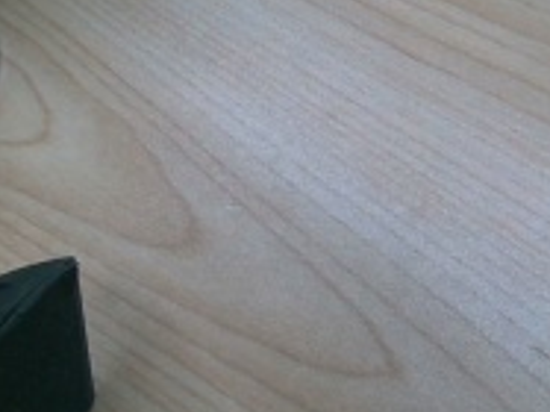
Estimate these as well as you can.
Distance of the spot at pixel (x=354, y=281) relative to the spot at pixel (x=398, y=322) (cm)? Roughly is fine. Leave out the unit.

1

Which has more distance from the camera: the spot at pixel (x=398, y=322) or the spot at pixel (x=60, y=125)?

spot at pixel (x=60, y=125)

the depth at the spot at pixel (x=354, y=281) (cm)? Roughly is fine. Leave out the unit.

10

